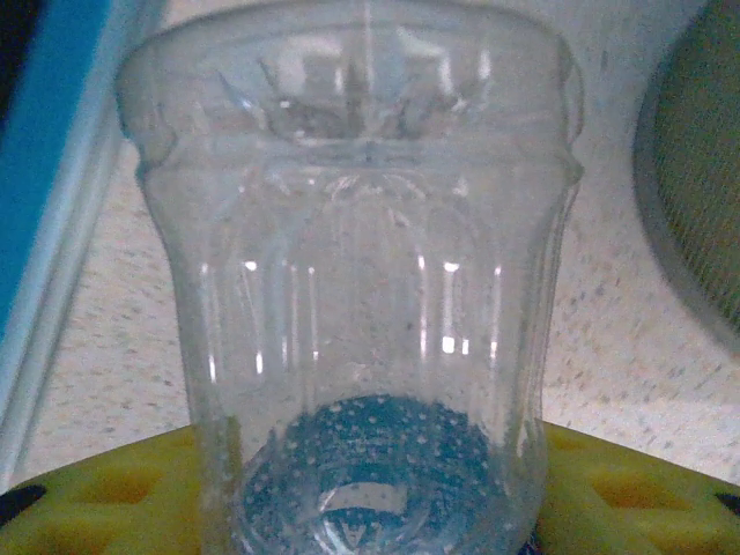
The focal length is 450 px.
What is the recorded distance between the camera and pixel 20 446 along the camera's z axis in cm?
20.9

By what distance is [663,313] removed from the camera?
193 mm

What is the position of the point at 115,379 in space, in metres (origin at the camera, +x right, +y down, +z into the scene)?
(-0.119, 0.048, 0.209)

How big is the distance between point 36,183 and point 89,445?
135 mm

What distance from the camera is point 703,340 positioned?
19.0 centimetres

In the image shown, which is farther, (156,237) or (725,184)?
(156,237)

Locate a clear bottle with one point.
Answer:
(360, 290)

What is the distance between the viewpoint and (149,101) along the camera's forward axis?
0.22 m

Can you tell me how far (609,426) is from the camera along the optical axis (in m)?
0.19

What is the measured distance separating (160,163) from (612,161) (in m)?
0.21

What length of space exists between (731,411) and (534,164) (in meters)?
0.13

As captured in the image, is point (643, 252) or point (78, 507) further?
point (643, 252)

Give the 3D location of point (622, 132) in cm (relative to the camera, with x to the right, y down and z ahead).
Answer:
(11.6, -6.6, 20.5)

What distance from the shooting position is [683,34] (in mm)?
208

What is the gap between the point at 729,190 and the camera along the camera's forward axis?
5.92 inches

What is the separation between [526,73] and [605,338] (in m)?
0.13

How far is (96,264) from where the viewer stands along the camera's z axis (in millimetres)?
217

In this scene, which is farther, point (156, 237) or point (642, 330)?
point (156, 237)
